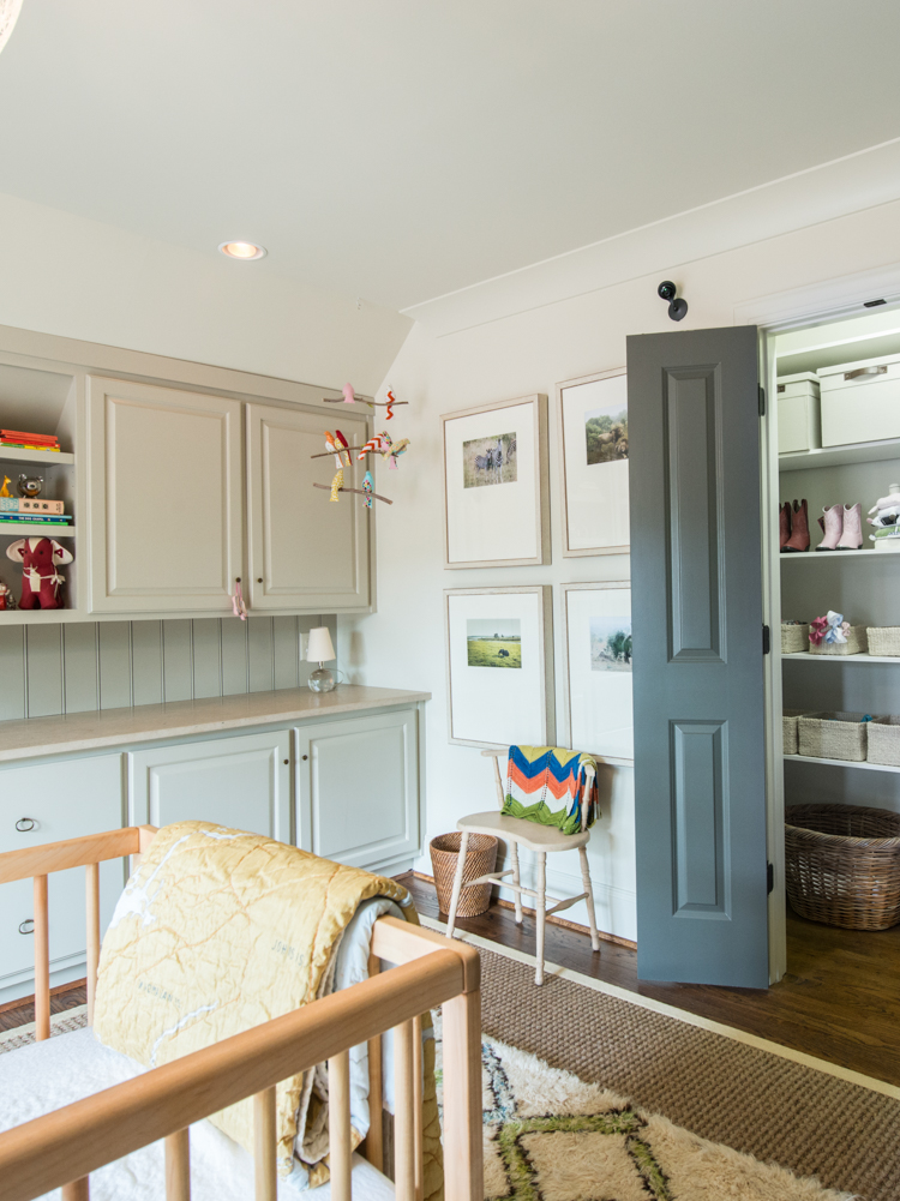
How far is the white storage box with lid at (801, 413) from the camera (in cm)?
323.2
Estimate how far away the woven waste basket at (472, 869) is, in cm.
323.5
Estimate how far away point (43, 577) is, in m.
2.947
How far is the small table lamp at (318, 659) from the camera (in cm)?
375.4
